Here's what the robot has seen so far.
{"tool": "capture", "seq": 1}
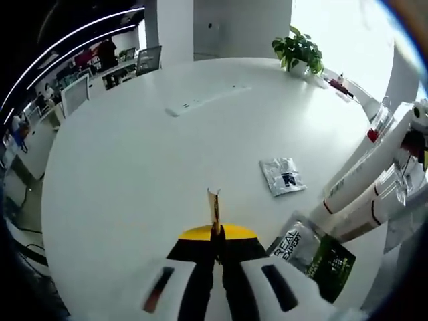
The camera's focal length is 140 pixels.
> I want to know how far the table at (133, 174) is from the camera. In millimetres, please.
194mm
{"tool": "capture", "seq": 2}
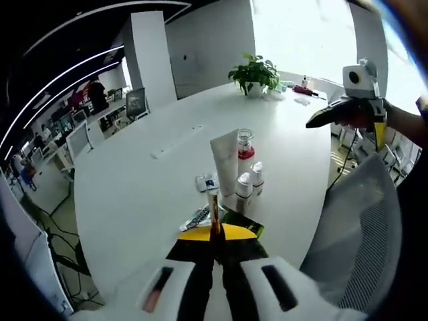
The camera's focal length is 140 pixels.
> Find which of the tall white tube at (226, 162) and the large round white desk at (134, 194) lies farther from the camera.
The large round white desk
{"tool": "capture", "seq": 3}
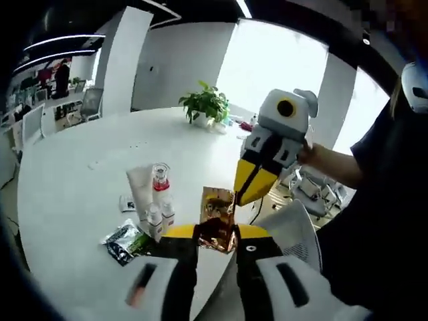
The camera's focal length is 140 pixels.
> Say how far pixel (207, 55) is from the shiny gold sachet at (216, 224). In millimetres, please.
2950mm
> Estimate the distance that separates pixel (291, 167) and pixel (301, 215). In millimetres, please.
184mm
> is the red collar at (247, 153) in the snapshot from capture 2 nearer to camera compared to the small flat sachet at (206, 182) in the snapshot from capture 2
Yes
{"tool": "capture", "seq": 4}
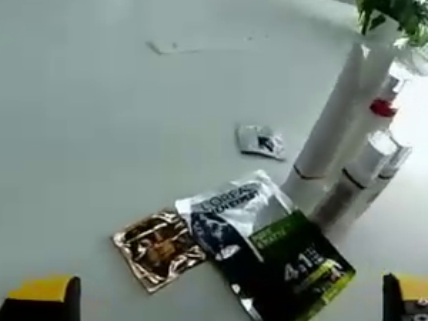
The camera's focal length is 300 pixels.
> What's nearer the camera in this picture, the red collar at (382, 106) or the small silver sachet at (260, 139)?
The red collar
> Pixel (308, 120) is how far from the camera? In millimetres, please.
446mm
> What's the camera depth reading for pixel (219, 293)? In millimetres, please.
234mm
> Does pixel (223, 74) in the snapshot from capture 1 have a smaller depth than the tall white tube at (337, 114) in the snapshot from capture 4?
No
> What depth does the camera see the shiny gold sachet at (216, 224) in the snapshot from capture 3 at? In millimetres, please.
108mm
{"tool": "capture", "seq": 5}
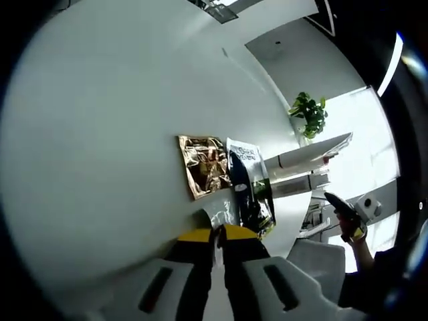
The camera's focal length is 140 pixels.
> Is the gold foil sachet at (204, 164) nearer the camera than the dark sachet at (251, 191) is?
Yes
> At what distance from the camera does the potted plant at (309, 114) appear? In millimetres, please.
846mm
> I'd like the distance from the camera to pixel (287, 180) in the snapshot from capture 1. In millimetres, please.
188mm
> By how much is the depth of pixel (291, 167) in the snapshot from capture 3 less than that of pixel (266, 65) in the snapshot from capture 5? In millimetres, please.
2292mm
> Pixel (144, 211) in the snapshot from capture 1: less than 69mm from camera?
No
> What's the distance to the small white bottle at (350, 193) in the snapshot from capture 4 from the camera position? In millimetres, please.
247mm
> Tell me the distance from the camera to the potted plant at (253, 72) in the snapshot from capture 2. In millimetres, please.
832mm
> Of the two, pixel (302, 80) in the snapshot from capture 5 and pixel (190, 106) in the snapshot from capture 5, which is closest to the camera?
Pixel (190, 106) in the snapshot from capture 5
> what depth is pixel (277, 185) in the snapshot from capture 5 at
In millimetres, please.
242mm
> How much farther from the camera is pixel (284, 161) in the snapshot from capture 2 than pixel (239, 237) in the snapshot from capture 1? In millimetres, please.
345mm
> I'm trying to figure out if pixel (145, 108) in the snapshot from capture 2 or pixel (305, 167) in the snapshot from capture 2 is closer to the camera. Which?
Pixel (305, 167) in the snapshot from capture 2
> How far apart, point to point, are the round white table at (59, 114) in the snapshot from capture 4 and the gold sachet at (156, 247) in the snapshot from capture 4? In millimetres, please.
212mm
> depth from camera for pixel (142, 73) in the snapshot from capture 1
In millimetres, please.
1447mm
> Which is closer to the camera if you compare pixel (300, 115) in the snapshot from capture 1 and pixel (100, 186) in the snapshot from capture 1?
Pixel (100, 186) in the snapshot from capture 1
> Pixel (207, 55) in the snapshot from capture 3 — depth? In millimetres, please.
2185mm
